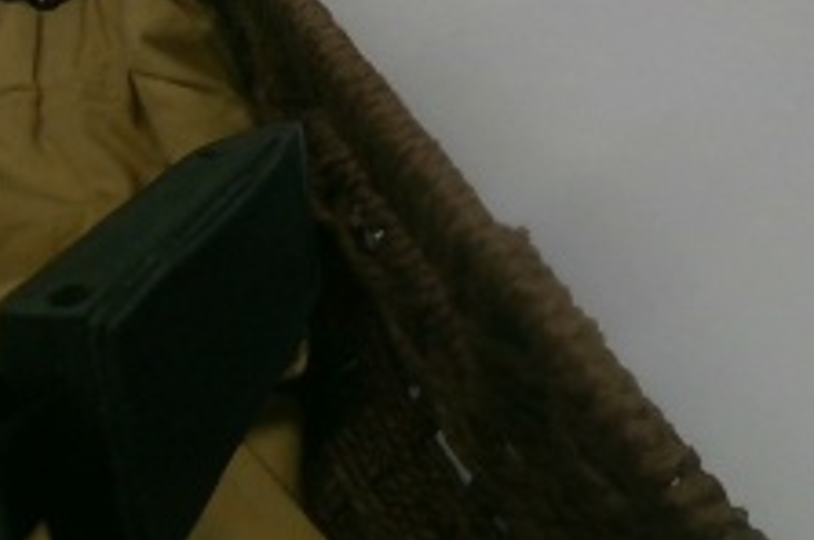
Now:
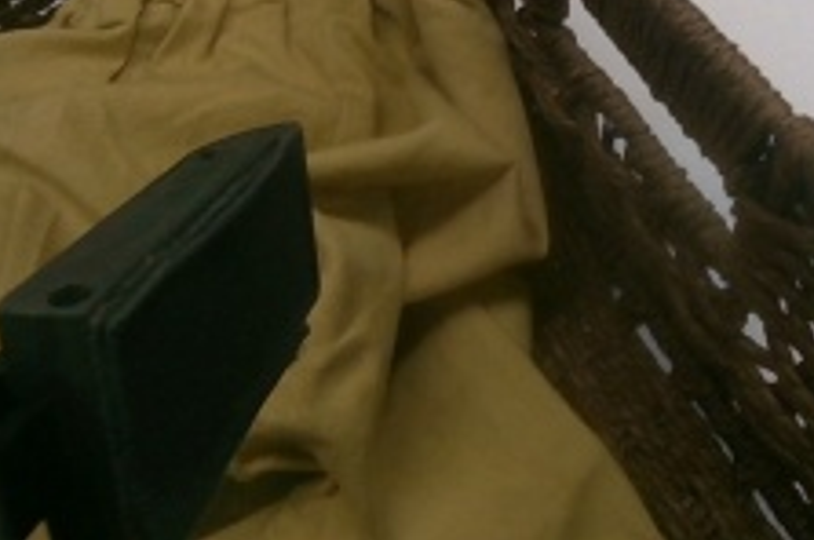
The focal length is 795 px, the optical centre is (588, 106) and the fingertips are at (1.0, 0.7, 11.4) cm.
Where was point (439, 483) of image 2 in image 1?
out of view
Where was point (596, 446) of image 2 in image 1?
out of view
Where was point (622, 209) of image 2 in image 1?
[384, 312]
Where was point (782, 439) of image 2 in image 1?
out of view
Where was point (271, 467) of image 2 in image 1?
out of view
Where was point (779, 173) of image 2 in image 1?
[477, 294]
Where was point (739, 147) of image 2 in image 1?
[447, 261]
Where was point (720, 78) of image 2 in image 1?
[414, 182]
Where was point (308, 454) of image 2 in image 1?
out of view
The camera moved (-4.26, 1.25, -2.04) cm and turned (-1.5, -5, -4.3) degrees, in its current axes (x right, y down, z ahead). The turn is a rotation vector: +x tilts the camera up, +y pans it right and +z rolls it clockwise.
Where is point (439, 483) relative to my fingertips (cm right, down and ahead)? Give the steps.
Same point in image 1: out of view, so can't triangulate
Depth by eye ~ 18.9 cm
Right of the camera = (x - centre x) * depth / focal length = (439 - 588) * 18.9 / 795 = -3.5 cm
Down from the camera = (y - centre y) * depth / focal length = (483 - 106) * 18.9 / 795 = 9.0 cm
Offset = (right, down, depth) - fingertips = (-3.5, 9.0, 18.9) - (1.0, 0.7, 11.4) = (-4.5, 8.3, 7.5) cm
Between the fingers? no
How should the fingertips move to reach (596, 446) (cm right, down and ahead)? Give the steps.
Same point in image 1: out of view, so can't triangulate
Depth by eye ~ 19.5 cm
Right of the camera = (x - centre x) * depth / focal length = (596 - 588) * 19.5 / 795 = 0.2 cm
Down from the camera = (y - centre y) * depth / focal length = (446 - 106) * 19.5 / 795 = 8.3 cm
Offset = (right, down, depth) - fingertips = (0.2, 8.3, 19.5) - (1.0, 0.7, 11.4) = (-0.8, 7.6, 8.1) cm
Between the fingers? no
